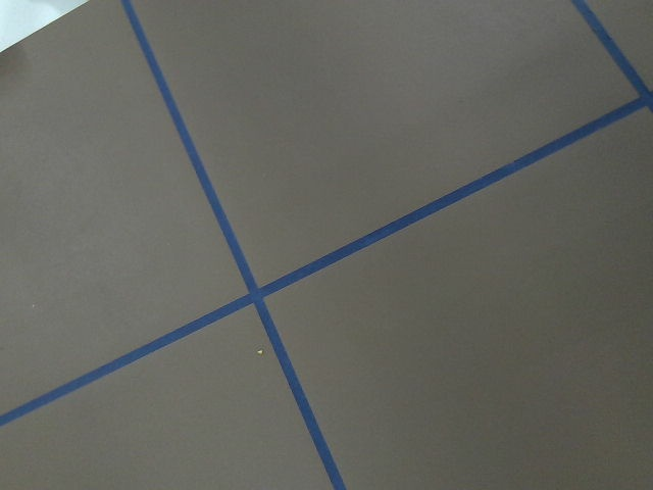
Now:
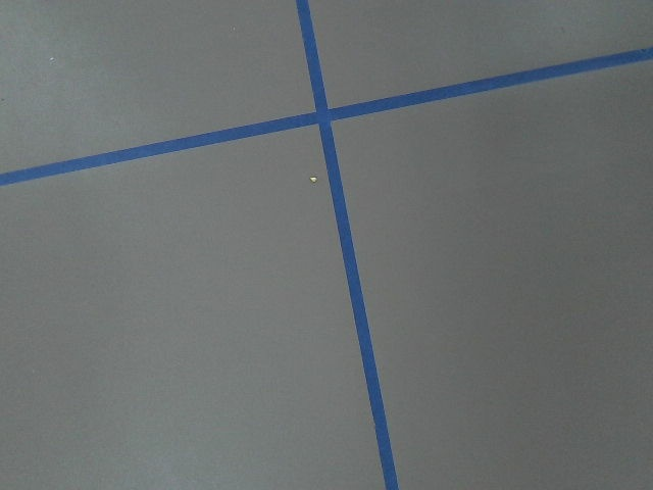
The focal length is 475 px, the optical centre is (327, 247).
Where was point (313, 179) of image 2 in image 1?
[260, 352]
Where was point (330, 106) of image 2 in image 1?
[259, 286]
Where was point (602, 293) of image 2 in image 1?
[545, 392]
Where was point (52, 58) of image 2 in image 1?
[34, 304]
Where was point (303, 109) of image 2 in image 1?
[237, 294]
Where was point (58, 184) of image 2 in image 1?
[56, 408]
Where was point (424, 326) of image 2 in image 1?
[390, 463]
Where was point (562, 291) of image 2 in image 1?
[507, 399]
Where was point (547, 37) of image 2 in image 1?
[424, 178]
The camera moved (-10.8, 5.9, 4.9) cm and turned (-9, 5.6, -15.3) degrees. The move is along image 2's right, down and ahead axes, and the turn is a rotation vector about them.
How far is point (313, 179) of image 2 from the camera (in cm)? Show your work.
Same point in image 1: (260, 352)
Lens distortion: small
Corrected for the turn = (260, 352) rotated by (9, -5.6, 15.3) degrees = (198, 250)
Parallax in x = 198 − 313 = -115 px
Pixels from centre = 198 − 327 = -129 px
Depth = (focal length × move right − pixels from centre × move ahead) / parallax = (475 × (-10.8) − (-129) × 4.9) / (-115) = (-5130 − (-632.1)) / (-115) = -4497.9 / (-115) = 39.1 cm
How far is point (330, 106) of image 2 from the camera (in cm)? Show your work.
Same point in image 1: (259, 286)
Lens distortion: small
Corrected for the turn = (259, 286) rotated by (9, -5.6, 15.3) degrees = (213, 186)
Parallax in x = 213 − 330 = -117 px
Pixels from centre = 213 − 327 = -114 px
Depth = (focal length × move right − pixels from centre × move ahead) / parallax = (475 × (-10.8) − (-114) × 4.9) / (-117) = (-5130 − (-558.6)) / (-117) = -4571.4 / (-117) = 39.1 cm
